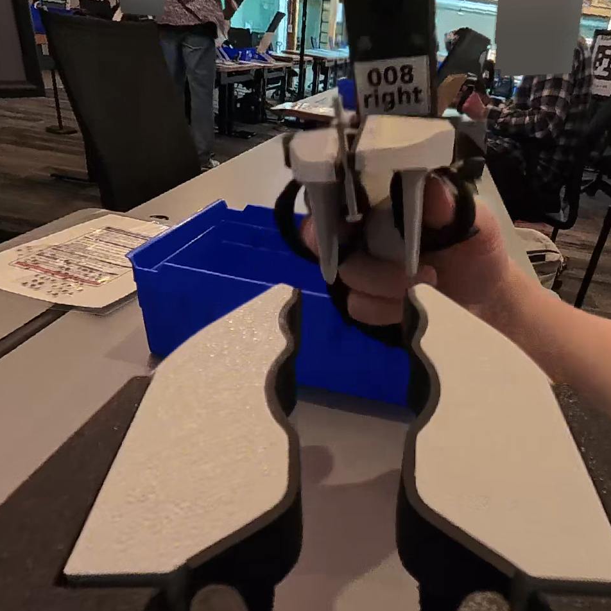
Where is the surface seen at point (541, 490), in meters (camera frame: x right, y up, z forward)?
(0.034, -0.027, 0.070)

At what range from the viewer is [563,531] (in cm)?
6.4

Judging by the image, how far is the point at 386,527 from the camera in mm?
344

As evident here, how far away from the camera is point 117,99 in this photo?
4.222ft

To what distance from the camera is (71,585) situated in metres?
0.064

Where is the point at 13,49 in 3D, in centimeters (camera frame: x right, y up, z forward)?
(-45.8, 41.1, 90.3)

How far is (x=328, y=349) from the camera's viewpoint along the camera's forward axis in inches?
17.90

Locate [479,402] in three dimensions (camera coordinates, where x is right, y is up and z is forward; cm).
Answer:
(3.1, -1.7, 8.6)

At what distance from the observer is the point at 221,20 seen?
11.873 feet

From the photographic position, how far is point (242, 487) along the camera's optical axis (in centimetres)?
7.4

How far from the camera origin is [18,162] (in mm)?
3777

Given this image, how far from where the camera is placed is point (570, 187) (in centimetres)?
211.4
